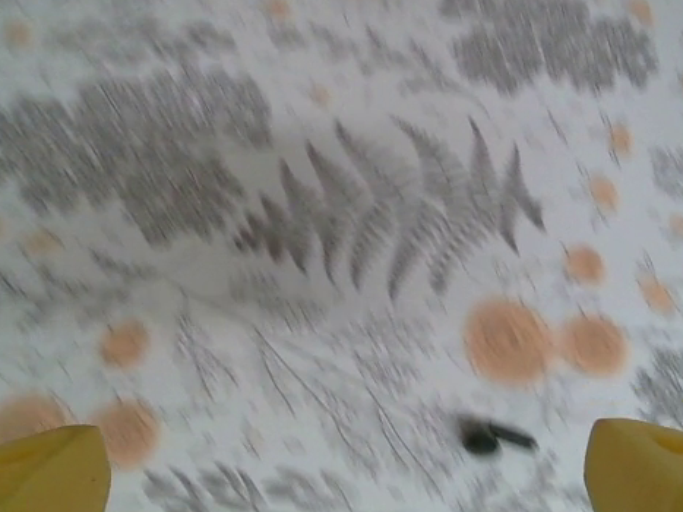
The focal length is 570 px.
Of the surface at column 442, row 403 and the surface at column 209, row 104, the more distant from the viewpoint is the surface at column 209, row 104.
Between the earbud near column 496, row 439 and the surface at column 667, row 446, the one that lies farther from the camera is the earbud near column 496, row 439.
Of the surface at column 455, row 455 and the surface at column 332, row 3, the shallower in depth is the surface at column 455, row 455.
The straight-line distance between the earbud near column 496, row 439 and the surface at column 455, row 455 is 1.9 cm.
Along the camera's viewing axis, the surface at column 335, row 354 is 26.1 cm out.
